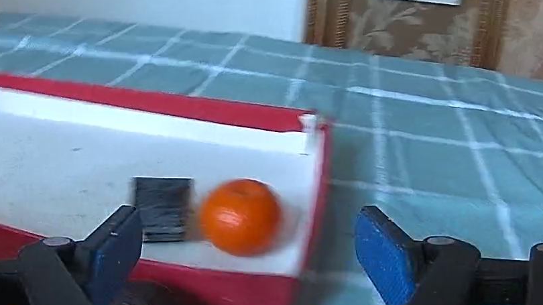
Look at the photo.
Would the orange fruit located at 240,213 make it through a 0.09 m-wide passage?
Yes.

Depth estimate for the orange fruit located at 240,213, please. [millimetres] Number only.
251

